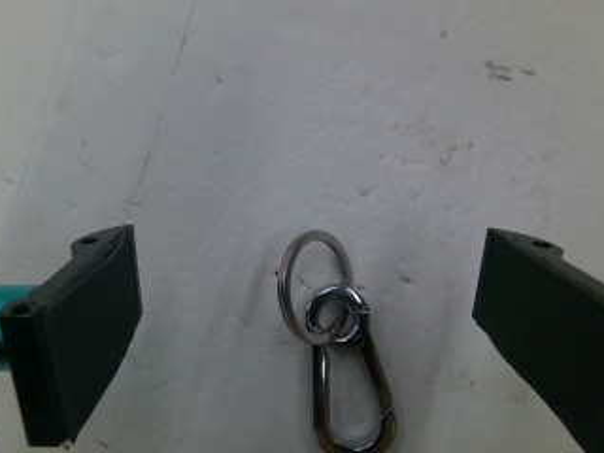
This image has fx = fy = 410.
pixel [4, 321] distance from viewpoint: 0.057 metres.
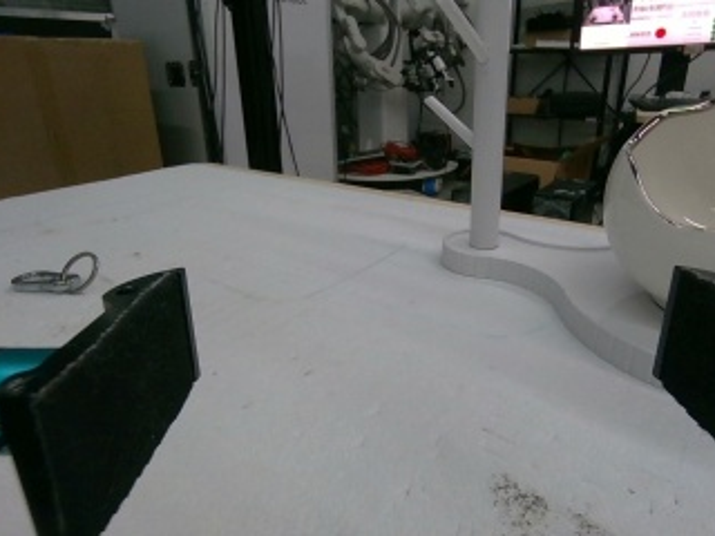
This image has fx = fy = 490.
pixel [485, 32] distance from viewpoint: 0.281 metres.
